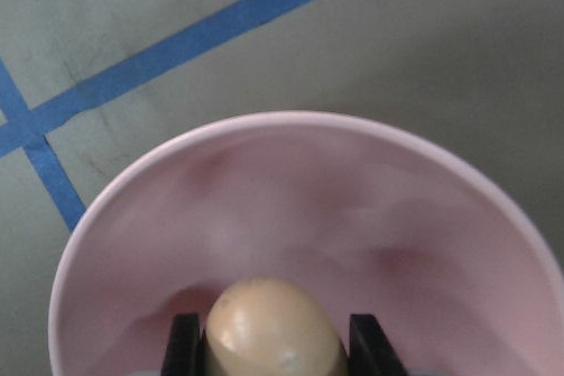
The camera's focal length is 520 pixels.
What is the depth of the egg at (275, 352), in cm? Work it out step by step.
Physical size ≈ 3.8 cm
Edges: (205, 352), (344, 352)
Size in the image = 344 − 205 = 139 px
Distance from the camera = focal length × physical size / size in the image = 520 × 3.8 / 139 = 14.2 cm
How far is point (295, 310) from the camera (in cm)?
14.2
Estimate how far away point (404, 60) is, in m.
0.20
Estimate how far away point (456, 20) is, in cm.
19.7
